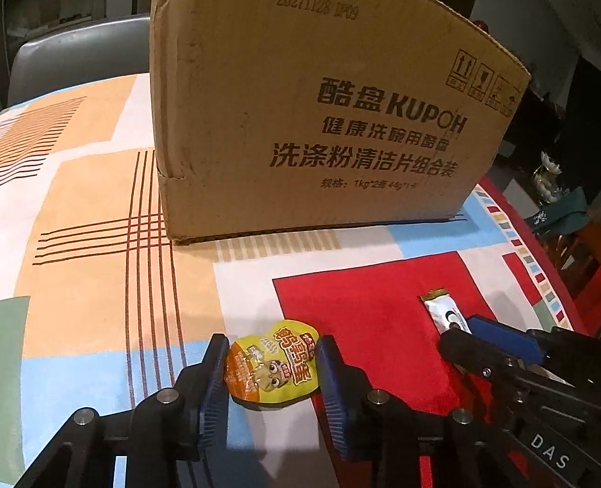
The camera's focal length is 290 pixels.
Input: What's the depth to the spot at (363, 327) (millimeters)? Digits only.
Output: 150
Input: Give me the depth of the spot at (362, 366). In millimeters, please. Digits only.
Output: 135
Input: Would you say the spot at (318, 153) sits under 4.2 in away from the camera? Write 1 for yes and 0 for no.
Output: 0
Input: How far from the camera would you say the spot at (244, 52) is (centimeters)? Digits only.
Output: 9
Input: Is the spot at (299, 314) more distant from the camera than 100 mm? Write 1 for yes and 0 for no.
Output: 1
